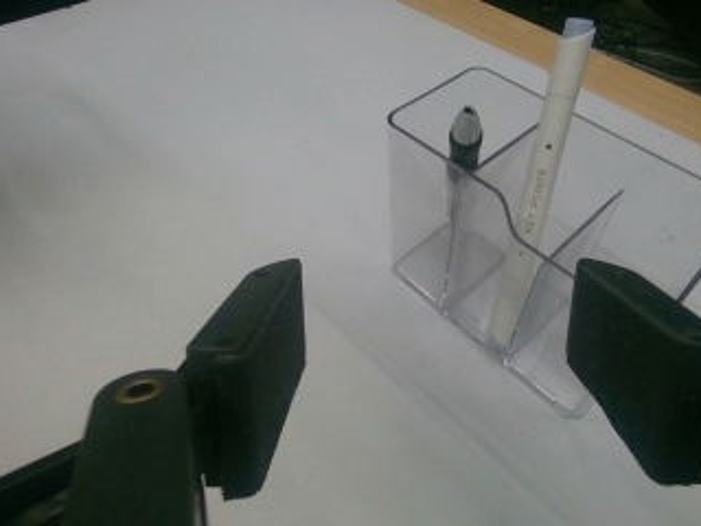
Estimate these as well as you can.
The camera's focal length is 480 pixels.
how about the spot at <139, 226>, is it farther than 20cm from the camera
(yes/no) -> Yes
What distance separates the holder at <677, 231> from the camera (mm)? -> It's roughly 180mm from the lens.
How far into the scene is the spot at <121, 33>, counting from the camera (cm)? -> About 45.1cm from the camera.
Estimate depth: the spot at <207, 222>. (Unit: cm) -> Roughly 30.4cm from the viewpoint.
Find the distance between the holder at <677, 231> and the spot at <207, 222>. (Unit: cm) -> ~25.2cm
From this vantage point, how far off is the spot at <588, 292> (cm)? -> Roughly 8.7cm from the viewpoint.
